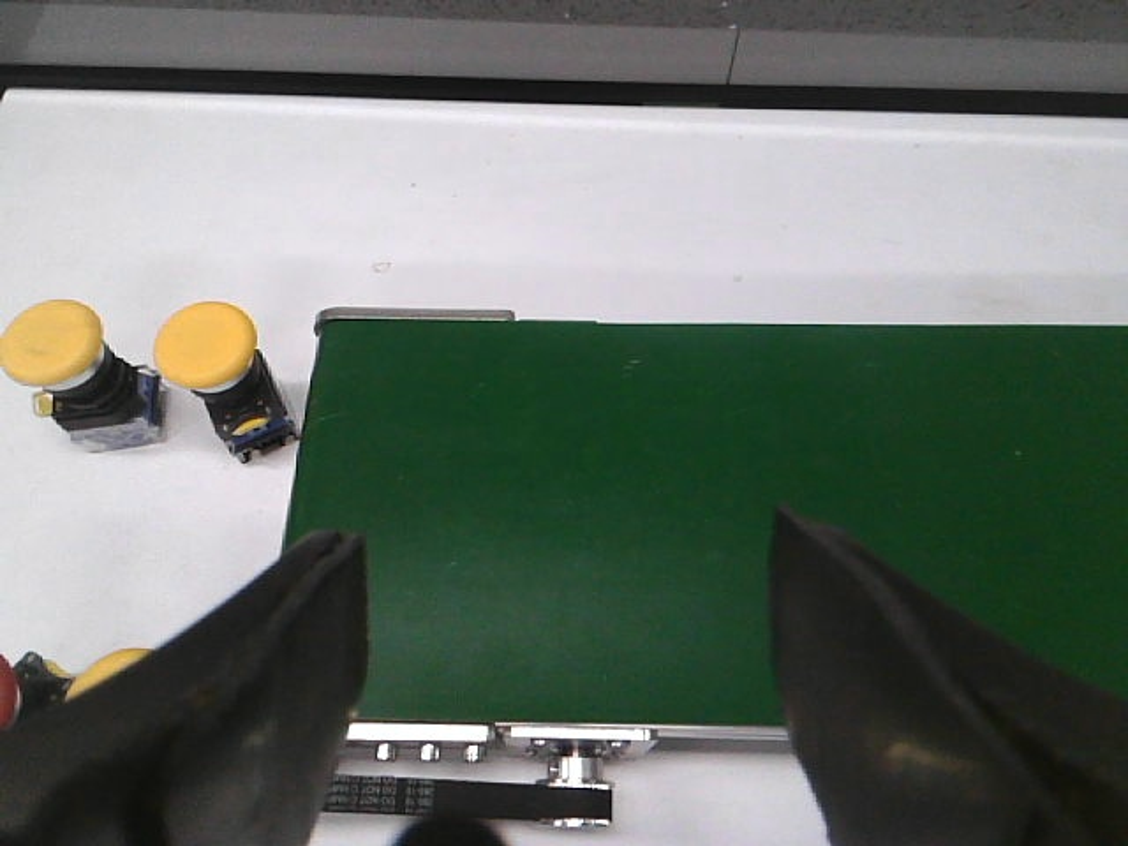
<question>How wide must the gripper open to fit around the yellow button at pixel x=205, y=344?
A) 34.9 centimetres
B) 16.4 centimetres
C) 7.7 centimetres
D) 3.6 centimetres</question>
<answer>D</answer>
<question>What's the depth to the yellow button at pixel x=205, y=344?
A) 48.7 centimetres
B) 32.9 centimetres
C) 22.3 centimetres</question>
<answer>B</answer>
